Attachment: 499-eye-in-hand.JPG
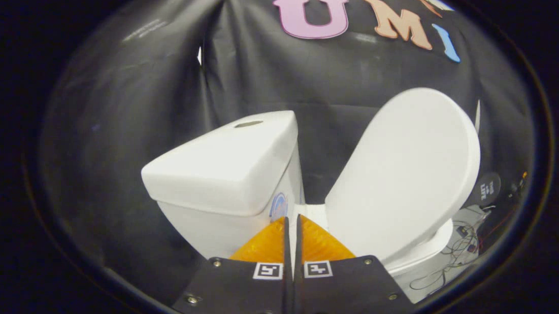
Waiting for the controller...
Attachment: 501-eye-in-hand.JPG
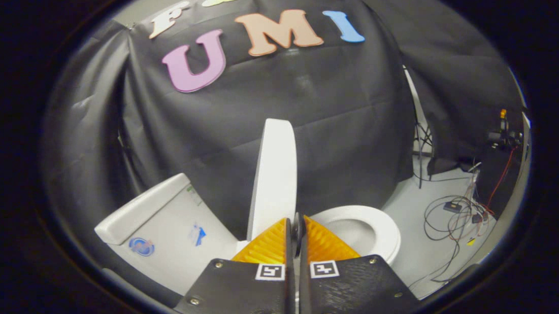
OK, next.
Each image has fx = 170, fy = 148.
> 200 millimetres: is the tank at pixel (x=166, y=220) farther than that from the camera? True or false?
true
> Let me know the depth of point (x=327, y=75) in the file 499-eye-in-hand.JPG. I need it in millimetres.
556 millimetres
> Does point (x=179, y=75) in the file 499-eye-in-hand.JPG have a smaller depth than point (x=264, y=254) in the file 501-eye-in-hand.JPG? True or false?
false
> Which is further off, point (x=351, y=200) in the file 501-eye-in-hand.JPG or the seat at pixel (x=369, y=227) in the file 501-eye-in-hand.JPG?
point (x=351, y=200) in the file 501-eye-in-hand.JPG
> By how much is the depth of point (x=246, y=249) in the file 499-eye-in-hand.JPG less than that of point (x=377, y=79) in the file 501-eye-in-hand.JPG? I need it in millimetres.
544 millimetres
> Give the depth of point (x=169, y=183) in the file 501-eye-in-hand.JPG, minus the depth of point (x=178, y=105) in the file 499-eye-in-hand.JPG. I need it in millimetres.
-184 millimetres
